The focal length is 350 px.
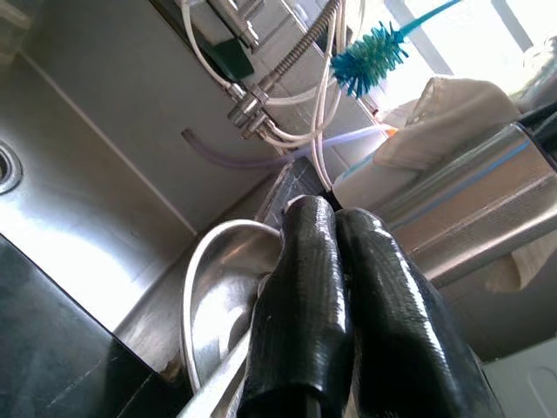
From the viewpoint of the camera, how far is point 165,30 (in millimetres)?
511

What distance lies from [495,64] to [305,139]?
1.108 feet

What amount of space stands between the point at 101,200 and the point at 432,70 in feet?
1.825

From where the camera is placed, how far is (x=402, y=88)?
1.856ft

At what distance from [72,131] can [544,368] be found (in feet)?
2.539

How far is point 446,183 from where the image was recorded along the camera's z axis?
0.355 metres

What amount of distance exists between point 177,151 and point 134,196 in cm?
10.5

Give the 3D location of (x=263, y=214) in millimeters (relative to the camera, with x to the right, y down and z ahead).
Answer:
(-16, 9, 360)

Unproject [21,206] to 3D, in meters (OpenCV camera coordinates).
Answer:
(-0.320, 0.001, 0.430)

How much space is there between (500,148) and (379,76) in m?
0.149

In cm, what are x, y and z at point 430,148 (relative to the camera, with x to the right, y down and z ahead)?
(18.5, -7.0, 42.1)

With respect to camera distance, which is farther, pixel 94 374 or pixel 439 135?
pixel 439 135

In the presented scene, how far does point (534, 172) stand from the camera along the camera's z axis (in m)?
0.320

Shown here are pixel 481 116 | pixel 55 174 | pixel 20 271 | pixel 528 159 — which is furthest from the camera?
pixel 55 174

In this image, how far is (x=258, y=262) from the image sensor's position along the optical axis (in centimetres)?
25.5

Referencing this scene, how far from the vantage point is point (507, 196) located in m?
0.329

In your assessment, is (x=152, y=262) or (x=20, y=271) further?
(x=152, y=262)

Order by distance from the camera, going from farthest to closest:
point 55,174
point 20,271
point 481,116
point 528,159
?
point 55,174 > point 481,116 > point 528,159 > point 20,271

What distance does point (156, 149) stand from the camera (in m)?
0.595

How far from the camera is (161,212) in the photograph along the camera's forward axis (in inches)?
24.20

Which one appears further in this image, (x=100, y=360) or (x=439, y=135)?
(x=439, y=135)

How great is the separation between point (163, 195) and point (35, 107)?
9.22 inches

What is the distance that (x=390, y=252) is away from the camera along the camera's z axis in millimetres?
70
